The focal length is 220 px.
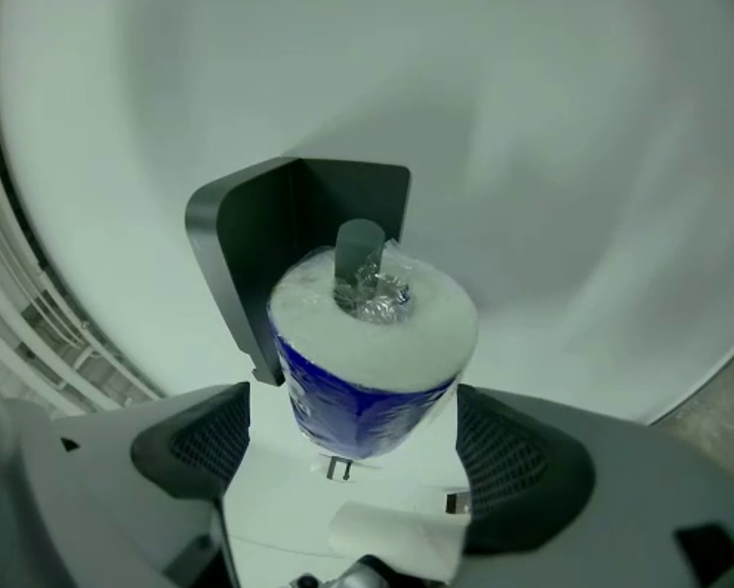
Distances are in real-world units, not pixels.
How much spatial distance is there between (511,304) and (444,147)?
0.477 ft

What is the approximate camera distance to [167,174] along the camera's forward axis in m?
0.15

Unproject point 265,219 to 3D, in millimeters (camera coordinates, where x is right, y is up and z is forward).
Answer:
(-57, 41, 114)

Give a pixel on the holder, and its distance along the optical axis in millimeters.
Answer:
(278, 243), 135 millimeters

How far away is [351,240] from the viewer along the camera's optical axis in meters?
0.09

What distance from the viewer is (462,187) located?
131mm

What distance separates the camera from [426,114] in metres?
0.11

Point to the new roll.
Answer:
(373, 354)

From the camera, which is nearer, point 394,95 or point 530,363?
point 394,95

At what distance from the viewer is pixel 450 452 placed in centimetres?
55.1

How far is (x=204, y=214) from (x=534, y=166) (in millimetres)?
183

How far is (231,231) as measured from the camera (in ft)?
0.28

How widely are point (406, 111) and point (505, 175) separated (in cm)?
7.3

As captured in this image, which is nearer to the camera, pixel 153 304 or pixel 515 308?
pixel 515 308

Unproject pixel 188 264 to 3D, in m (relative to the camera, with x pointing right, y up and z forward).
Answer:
(-0.223, 0.034, 0.230)

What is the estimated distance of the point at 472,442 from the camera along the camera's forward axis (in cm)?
7.9

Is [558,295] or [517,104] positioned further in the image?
[558,295]

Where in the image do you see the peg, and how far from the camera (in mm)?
[358, 256], 89 mm

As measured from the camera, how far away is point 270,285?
13.2 cm

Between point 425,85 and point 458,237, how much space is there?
0.334ft
